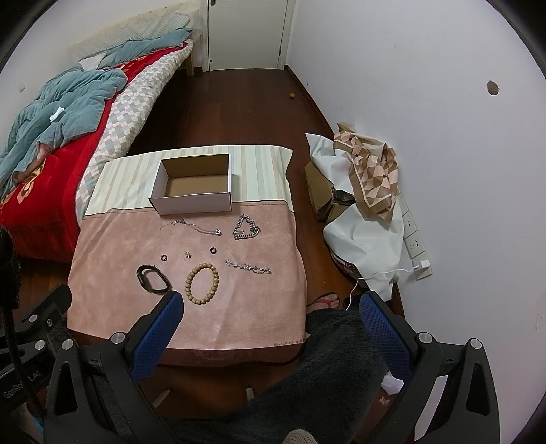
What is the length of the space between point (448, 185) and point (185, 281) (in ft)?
2.653

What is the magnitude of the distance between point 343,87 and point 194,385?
1.694m

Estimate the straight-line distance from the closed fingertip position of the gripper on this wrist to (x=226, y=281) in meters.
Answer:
0.297

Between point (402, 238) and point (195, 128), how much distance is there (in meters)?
1.398

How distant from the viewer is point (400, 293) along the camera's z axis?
0.785m

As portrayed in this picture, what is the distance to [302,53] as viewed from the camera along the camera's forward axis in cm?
142.1

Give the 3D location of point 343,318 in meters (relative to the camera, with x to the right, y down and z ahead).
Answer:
(0.147, 0.175, 0.386)

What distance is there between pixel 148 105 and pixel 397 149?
3.696 feet

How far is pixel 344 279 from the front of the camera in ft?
2.932

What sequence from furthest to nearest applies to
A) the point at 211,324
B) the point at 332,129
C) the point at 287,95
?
1. the point at 287,95
2. the point at 332,129
3. the point at 211,324

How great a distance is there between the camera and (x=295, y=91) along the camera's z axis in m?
1.660

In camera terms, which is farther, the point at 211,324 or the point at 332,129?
the point at 332,129

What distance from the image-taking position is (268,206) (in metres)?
0.496

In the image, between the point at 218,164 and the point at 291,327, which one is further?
the point at 218,164

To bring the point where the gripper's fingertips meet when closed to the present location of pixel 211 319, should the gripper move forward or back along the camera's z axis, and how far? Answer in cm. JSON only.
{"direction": "forward", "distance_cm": 23.8}

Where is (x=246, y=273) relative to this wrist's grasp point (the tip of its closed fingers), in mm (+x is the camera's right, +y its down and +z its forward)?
(-50, 46, 289)

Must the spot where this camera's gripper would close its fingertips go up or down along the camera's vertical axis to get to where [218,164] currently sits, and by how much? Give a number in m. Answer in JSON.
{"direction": "up", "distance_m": 0.204}

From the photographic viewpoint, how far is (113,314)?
13.13 inches

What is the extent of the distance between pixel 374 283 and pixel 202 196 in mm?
670

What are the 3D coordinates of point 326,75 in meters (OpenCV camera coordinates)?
(0.387, -1.105, 1.152)

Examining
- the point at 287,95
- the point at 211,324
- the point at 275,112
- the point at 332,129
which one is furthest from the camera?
the point at 287,95

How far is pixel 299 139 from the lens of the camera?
1.302 meters

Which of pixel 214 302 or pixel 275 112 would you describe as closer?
pixel 214 302

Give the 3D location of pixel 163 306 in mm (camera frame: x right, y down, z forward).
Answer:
(-52, 36, 88)

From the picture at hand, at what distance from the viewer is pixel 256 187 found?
20.37 inches

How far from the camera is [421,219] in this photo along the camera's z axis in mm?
651

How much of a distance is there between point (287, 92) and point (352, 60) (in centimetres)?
92.9
